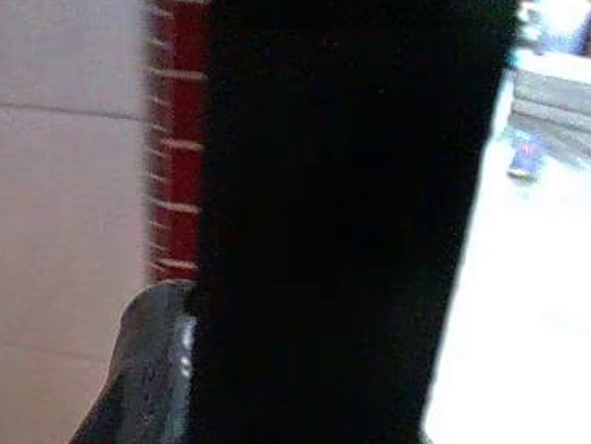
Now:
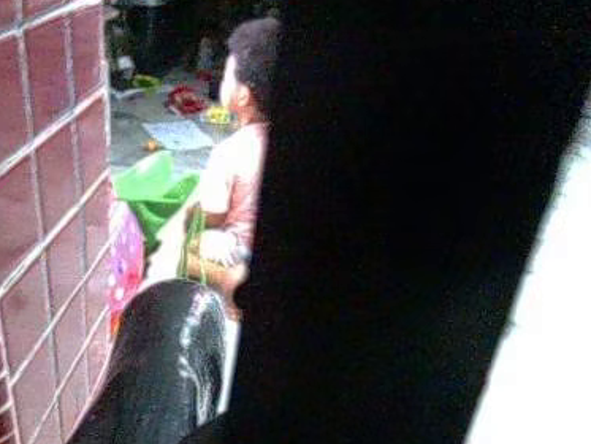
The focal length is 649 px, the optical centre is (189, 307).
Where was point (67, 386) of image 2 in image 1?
hidden
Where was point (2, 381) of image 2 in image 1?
hidden
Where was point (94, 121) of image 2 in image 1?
hidden
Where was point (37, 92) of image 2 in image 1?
hidden
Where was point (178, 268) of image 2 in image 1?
hidden
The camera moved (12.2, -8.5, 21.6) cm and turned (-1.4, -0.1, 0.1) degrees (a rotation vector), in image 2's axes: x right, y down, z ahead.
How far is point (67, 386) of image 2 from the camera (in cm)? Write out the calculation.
Same point in image 1: hidden, so can't triangulate
Depth ≈ 40.0 cm
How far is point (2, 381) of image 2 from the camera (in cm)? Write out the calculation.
Same point in image 1: hidden, so can't triangulate
Depth ≈ 30.8 cm
